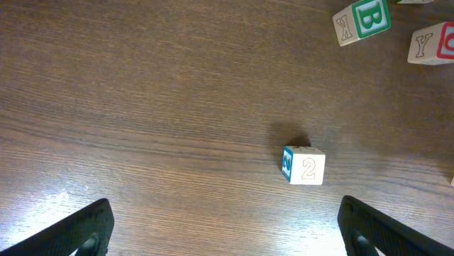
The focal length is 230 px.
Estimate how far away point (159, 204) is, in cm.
24.0
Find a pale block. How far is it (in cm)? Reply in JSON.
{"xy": [430, 52], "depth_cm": 20.5}
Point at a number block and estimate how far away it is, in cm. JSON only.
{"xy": [303, 159], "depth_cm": 20.8}
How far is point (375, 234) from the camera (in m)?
0.073
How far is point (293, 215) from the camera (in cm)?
24.9
